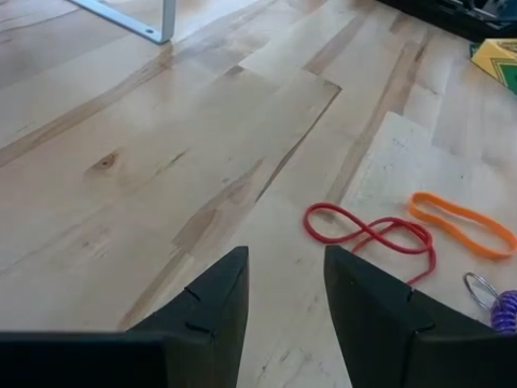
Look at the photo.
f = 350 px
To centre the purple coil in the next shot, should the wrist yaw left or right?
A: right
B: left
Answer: A
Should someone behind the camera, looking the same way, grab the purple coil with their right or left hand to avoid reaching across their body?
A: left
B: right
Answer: B
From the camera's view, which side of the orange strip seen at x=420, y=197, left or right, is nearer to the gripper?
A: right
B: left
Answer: B
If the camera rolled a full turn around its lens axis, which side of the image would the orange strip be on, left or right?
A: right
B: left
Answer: A
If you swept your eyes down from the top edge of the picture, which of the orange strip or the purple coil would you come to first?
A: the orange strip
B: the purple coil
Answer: A
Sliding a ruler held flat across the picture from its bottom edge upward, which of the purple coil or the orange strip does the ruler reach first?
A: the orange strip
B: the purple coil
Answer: B
